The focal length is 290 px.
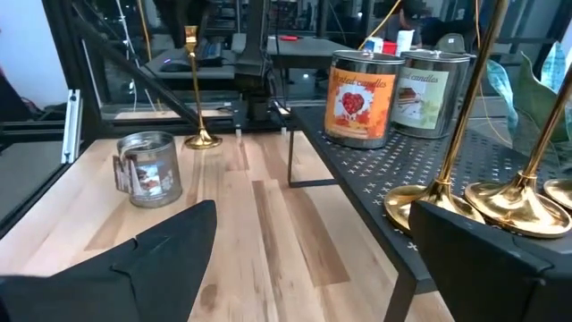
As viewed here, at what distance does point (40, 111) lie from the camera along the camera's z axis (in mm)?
2877

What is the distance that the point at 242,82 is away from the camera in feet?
2.132

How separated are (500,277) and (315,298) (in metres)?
0.262

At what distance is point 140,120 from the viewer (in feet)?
2.227

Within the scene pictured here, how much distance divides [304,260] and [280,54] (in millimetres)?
880

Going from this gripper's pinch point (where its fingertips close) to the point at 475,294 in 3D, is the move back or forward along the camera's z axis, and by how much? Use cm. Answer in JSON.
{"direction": "back", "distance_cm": 3.4}

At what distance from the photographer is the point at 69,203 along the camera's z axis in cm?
42.4

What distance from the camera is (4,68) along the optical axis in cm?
268.6

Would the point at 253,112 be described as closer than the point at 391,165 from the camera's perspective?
No

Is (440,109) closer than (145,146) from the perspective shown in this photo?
Yes

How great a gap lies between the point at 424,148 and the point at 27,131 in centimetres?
75.9

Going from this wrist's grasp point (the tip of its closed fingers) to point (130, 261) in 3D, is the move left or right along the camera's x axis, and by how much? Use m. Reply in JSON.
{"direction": "left", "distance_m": 0.045}

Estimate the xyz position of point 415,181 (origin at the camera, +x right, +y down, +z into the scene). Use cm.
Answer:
(10.9, 1.8, 25.4)

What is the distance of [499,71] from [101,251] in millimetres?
558

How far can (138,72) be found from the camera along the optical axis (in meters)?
0.590

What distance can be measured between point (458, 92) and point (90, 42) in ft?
2.114

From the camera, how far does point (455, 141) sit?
179 mm

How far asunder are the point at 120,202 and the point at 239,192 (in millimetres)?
177

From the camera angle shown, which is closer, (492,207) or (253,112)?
(492,207)

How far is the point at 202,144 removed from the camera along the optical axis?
0.602 meters

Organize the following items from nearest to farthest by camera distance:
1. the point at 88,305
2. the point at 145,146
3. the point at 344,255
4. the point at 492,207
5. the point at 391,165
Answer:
the point at 88,305 → the point at 492,207 → the point at 391,165 → the point at 344,255 → the point at 145,146

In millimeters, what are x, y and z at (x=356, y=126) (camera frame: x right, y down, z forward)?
(67, -35, 296)

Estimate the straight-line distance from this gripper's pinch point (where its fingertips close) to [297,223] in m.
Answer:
0.306

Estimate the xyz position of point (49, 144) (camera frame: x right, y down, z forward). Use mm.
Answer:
(-501, -34, 595)

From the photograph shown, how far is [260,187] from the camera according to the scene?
486mm

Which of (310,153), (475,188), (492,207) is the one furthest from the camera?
(310,153)

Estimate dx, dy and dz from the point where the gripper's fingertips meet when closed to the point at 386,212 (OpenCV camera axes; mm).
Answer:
(58, 18, 97)
